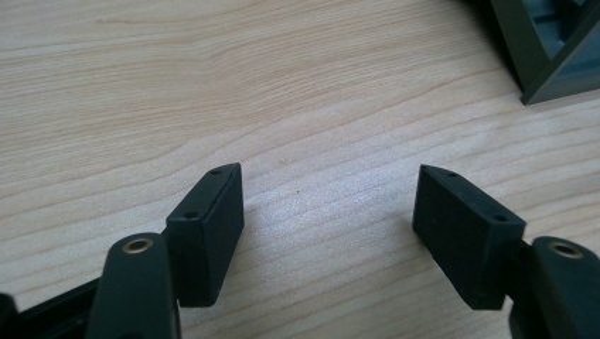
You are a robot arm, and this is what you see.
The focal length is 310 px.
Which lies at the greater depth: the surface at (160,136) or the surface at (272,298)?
The surface at (160,136).
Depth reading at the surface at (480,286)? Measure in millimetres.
About 67 millimeters.
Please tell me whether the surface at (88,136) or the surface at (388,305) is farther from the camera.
The surface at (88,136).
